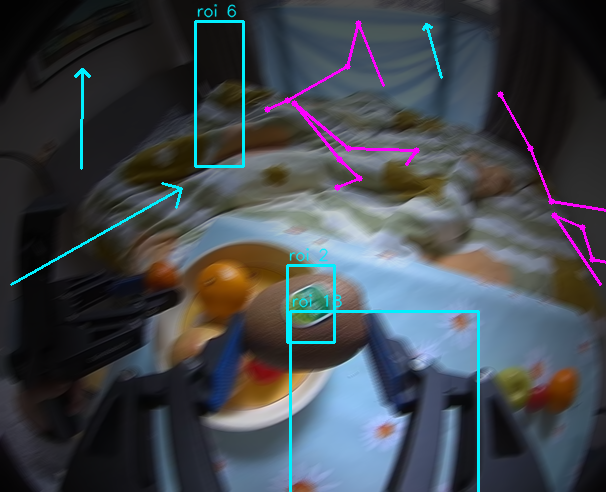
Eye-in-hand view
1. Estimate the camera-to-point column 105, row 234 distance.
623 millimetres.
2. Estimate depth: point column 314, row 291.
102 millimetres.
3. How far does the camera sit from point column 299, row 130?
710 millimetres.
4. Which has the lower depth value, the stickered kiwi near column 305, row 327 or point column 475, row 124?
The stickered kiwi near column 305, row 327.
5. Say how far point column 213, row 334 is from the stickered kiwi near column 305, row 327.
115 millimetres.
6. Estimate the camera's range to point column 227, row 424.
155 millimetres.
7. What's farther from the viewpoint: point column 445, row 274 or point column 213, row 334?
Point column 445, row 274.
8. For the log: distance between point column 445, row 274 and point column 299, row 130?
677 millimetres.
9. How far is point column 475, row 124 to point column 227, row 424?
1593 millimetres.
